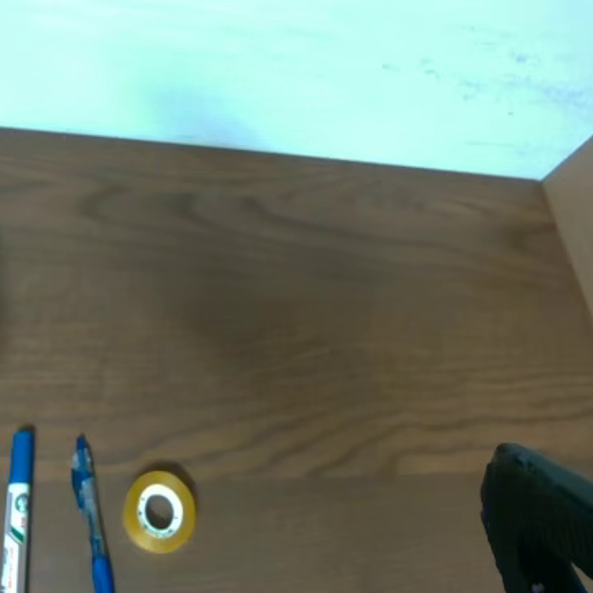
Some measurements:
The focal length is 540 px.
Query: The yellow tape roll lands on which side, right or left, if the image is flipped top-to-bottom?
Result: left
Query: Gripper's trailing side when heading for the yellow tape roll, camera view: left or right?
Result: right
